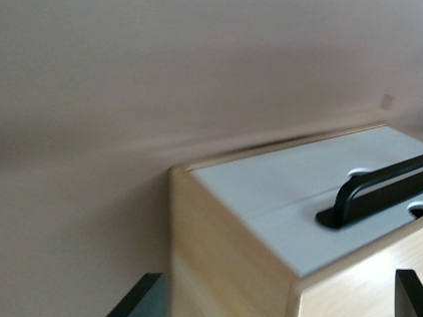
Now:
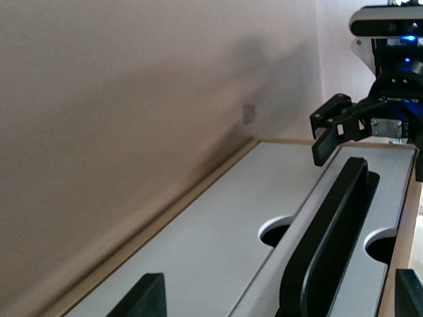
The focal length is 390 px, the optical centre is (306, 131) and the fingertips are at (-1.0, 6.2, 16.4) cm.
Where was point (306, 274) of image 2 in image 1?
[355, 189]
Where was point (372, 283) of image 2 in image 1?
[398, 222]
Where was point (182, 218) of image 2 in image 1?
[310, 145]
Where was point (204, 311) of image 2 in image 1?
[298, 189]
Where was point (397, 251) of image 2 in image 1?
out of view
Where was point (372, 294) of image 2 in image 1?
[393, 225]
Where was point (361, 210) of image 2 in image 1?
[422, 188]
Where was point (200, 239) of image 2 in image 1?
[313, 159]
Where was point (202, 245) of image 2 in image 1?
[313, 162]
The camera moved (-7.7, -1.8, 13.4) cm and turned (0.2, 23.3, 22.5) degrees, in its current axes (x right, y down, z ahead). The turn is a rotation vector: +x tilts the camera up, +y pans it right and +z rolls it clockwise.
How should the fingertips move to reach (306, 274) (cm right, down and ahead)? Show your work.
Same point in image 1: (355, 189)
Lens distortion: small
Without the rotation = (355, 189) rotated by (-0.2, -23.3, -22.5) degrees = (217, 199)
Disparity in x = 217 - 306 = -89 px
Pixels from centre = 217 - 306 = -89 px
Depth = (focal length * move right - pixels from centre * move ahead) / disparity = (390 * (-7.7) - (-89) * 13.4) / (-89) = (-3003 - (-1192.6)) / (-89) = -1810.4 / (-89) = 20.3 cm
Right of the camera = (x - centre x) * depth / focal length = (306 - 306) * 20.3 / 390 = 0.0 cm
Down from the camera = (y - centre y) * depth / focal length = (274 - 131) * 20.3 / 390 = 7.4 cm
From the fingertips = (right, down, depth) - fingertips = (0.0, 7.4, 20.3) - (-1.0, 6.2, 16.4) = (1.0, 1.2, 3.9) cm
Between the fingers? no
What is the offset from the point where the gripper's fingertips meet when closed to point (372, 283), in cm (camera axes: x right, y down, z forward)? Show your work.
Same point in image 1: (398, 222)
Lens distortion: small
Without the rotation = (398, 222) rotated by (-0.2, -23.3, -22.5) degrees = (269, 210)
Disparity in x = 269 - 372 = -103 px
Pixels from centre = 269 - 306 = -37 px
Depth = (focal length * move right - pixels from centre * move ahead) / disparity = (390 * (-7.7) - (-37) * 13.4) / (-103) = (-3003 - (-495.8)) / (-103) = -2507.2 / (-103) = 24.3 cm
Right of the camera = (x - centre x) * depth / focal length = (372 - 306) * 24.3 / 390 = 4.1 cm
Down from the camera = (y - centre y) * depth / focal length = (283 - 131) * 24.3 / 390 = 9.5 cm
From the fingertips = (right, down, depth) - fingertips = (4.1, 9.5, 24.3) - (-1.0, 6.2, 16.4) = (5.1, 3.3, 7.9) cm
Between the fingers? no
